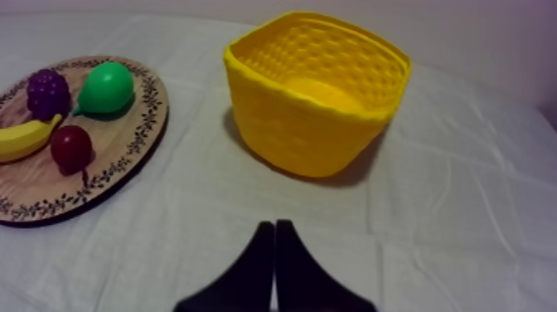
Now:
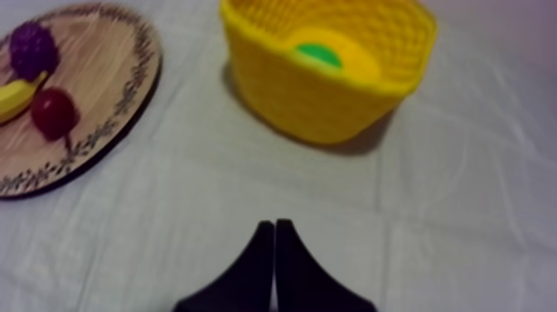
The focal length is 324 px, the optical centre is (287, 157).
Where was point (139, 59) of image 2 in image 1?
[148, 107]
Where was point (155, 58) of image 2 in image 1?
[163, 106]
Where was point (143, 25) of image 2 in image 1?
[150, 78]
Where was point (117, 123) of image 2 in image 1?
[130, 161]
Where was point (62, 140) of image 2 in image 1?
[79, 174]
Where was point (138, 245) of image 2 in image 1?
[150, 267]
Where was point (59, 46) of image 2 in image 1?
[72, 94]
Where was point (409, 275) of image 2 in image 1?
[405, 288]
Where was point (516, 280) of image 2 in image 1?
[512, 287]
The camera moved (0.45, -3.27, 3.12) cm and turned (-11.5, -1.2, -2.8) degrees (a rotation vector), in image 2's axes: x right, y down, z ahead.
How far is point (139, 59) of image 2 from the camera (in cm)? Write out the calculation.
Same point in image 1: (148, 107)
Lens distortion: too large to triangulate
Depth ≈ 31.3 cm
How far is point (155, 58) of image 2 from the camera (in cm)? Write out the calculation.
Same point in image 1: (163, 106)
Lens distortion: too large to triangulate
Depth ≈ 31.4 cm
